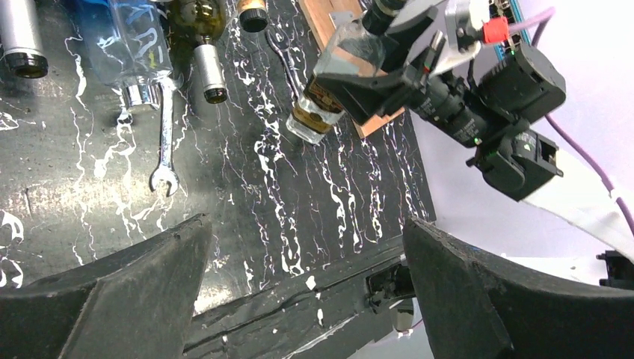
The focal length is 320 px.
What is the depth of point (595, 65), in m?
0.634
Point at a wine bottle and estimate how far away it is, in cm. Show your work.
Pixel: (256, 22)
Opposite edges: (239, 16), (267, 16)
Apparent size = 267 - 239 = 28 px
Physical size ≈ 2.8 cm
Depth = focal length · physical size / apparent size = 320 · 2.8 / 28 = 32.0 cm
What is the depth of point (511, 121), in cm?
35.0
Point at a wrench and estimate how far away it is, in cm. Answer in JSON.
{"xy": [164, 173], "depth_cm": 39.1}
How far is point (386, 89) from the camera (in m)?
0.330
